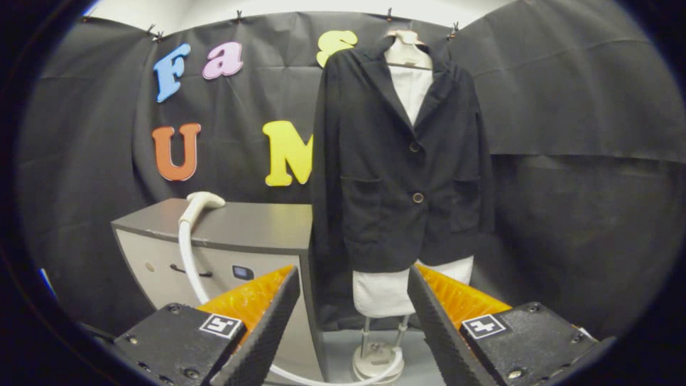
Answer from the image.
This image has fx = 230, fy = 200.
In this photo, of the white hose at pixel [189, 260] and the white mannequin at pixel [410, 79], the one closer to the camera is the white hose.
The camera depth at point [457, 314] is 3.3 inches.
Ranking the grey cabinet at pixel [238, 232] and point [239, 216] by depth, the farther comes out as point [239, 216].
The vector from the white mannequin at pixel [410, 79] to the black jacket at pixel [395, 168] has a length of 9.7 inches.
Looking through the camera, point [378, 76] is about 16.8 inches away.
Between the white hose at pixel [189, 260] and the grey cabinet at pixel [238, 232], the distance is 5.4 inches.
